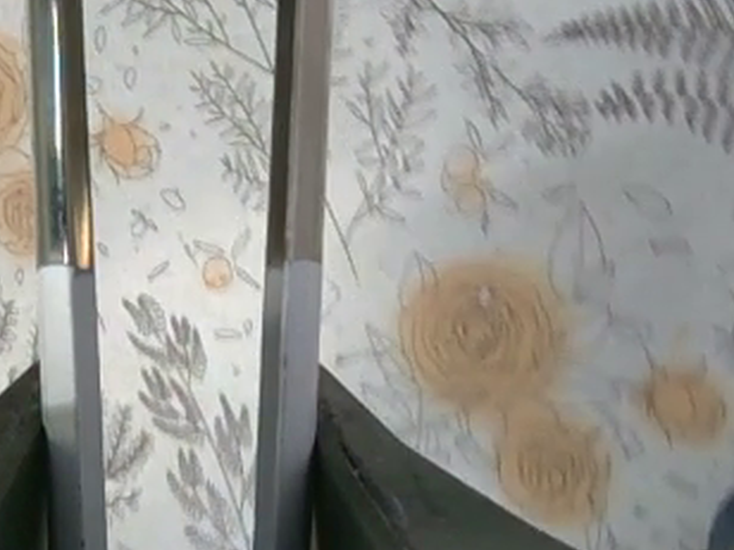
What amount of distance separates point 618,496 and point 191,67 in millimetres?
170

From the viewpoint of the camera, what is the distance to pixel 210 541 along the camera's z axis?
0.313 meters

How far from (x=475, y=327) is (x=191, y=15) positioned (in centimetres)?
12.2

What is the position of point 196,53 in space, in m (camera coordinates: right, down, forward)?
(-0.051, -0.066, 0.301)

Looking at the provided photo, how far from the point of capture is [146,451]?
31.3 centimetres

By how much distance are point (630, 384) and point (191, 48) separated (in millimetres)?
155

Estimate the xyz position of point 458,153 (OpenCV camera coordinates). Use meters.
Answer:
(0.024, -0.034, 0.294)

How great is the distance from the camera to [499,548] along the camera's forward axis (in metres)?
0.084

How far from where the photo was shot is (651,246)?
291 mm

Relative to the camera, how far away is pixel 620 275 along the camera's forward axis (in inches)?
11.49

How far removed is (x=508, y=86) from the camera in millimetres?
292

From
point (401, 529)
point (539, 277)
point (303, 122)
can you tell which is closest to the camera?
point (401, 529)

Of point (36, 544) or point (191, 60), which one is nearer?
point (36, 544)

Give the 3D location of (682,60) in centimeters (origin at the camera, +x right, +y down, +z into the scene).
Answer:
(8.1, -5.6, 28.6)

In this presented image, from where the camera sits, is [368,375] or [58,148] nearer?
[58,148]

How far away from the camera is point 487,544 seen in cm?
8.5

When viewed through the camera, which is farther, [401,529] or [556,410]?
[556,410]

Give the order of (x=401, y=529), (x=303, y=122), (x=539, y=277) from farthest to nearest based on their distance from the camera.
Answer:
(x=539, y=277) → (x=303, y=122) → (x=401, y=529)

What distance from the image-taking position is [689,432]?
11.54 inches

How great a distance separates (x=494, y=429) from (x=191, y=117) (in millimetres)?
125

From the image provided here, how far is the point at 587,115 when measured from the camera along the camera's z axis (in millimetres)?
290

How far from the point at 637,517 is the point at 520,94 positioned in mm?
119

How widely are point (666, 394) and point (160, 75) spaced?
16.7 centimetres
